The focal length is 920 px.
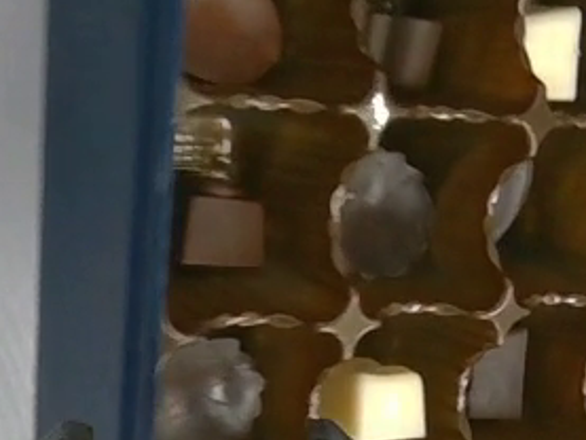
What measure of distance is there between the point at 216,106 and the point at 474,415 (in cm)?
11.1

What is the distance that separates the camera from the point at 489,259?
0.214m

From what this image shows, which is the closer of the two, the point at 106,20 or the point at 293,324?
the point at 106,20

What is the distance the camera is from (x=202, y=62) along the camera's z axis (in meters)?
0.185

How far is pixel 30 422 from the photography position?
0.674 feet

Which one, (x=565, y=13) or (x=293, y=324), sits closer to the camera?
(x=293, y=324)

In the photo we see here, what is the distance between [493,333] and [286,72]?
0.075 m

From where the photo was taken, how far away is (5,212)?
0.194 m

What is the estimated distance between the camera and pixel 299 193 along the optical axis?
0.194 metres

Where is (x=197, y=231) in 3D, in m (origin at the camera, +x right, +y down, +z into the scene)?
(-0.020, 0.003, 0.190)

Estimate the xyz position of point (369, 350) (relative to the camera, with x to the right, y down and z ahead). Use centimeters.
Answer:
(1.8, 3.2, 22.1)

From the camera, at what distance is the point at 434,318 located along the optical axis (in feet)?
0.712

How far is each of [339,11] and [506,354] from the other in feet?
0.339

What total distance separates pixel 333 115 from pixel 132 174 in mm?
53

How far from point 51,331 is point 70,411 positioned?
19mm

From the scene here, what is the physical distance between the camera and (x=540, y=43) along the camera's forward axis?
0.214 metres

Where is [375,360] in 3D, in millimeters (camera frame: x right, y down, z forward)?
(19, 34, 221)

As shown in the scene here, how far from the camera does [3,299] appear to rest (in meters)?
0.197

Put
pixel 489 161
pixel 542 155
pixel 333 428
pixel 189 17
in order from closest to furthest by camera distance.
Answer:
pixel 333 428 < pixel 189 17 < pixel 489 161 < pixel 542 155

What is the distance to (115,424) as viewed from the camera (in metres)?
0.158

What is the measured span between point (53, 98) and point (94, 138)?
0.029m

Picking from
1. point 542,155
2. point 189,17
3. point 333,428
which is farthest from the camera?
point 542,155
